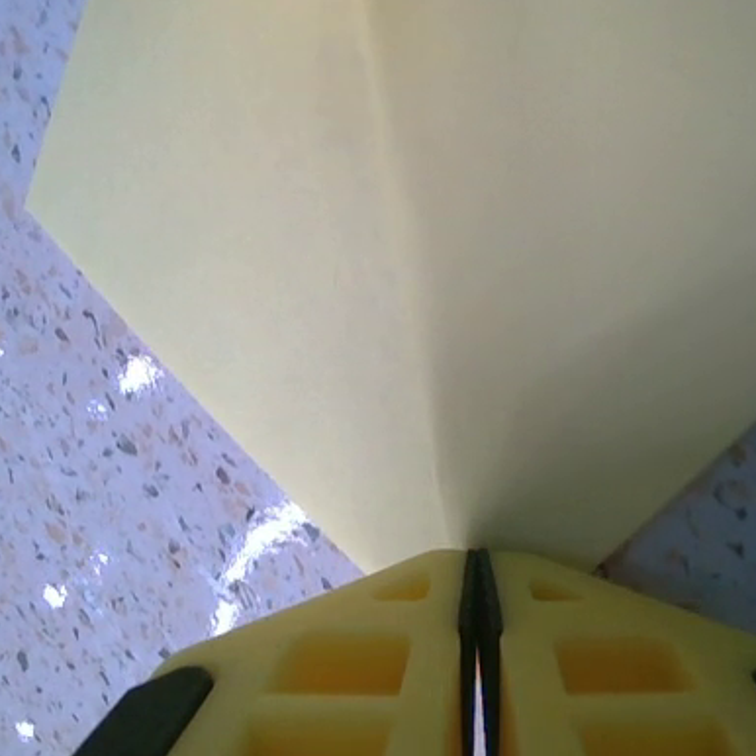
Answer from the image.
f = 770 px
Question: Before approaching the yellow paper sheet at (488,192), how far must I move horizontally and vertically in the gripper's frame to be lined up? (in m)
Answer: right 0.001 and up 0.047

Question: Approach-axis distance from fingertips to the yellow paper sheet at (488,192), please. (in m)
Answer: 0.009

